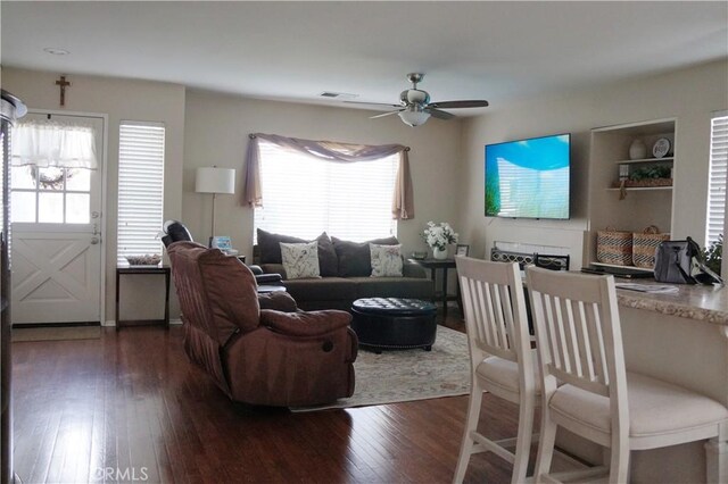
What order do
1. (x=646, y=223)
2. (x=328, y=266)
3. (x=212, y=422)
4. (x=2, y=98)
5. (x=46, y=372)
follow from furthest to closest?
1. (x=328, y=266)
2. (x=646, y=223)
3. (x=46, y=372)
4. (x=212, y=422)
5. (x=2, y=98)

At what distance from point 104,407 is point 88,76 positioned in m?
3.79

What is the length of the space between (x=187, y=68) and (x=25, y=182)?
2016mm

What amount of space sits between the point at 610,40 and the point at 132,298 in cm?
512

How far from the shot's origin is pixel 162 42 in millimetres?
4820

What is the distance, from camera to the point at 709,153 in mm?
4996

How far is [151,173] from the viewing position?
21.2ft

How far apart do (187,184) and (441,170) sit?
3.37 metres

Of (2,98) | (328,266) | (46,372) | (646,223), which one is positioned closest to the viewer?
(2,98)

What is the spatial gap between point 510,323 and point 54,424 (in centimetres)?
261

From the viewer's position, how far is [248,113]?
722 centimetres

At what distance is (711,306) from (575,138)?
4.61 metres

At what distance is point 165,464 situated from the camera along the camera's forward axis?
2920 millimetres

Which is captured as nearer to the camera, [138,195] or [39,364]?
[39,364]

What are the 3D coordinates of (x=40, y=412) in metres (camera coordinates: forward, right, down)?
(3.58, -1.90, 1.00)

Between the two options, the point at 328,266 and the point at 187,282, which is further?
the point at 328,266

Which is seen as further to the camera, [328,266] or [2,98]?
[328,266]

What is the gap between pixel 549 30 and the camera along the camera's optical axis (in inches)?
169

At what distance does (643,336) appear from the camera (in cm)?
252

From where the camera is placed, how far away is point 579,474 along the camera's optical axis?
8.16ft

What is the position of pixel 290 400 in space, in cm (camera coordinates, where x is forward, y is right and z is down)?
(369, -44, 96)

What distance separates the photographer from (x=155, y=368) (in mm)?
4676

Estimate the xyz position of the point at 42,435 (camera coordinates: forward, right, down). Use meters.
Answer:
(3.22, -1.70, 1.02)
